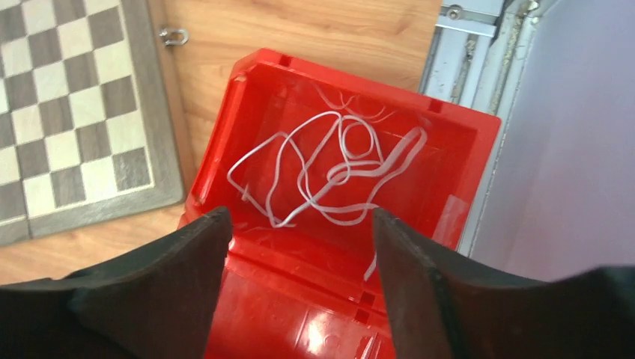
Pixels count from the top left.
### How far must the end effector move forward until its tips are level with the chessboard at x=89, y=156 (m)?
Around 0.101 m

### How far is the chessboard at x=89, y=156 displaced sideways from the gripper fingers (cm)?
18.2 cm to the left

